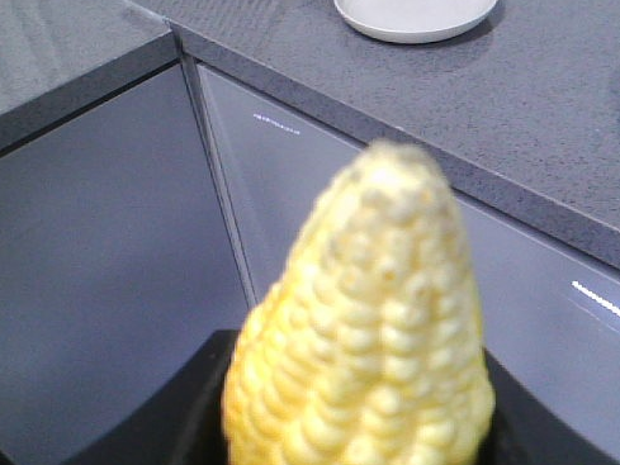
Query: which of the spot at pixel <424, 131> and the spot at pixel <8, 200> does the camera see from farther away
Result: The spot at pixel <8, 200>.
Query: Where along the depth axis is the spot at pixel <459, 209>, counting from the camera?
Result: Approx. 61.8 centimetres.
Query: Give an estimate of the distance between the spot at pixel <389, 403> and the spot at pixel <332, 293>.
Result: Approx. 1.6 centimetres.
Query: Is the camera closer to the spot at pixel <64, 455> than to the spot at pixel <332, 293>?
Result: No.
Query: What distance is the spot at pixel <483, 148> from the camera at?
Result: Approx. 58.6 centimetres.
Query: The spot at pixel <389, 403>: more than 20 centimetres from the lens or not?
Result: No.
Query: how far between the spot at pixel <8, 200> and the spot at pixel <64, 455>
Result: Approx. 50.7 centimetres.
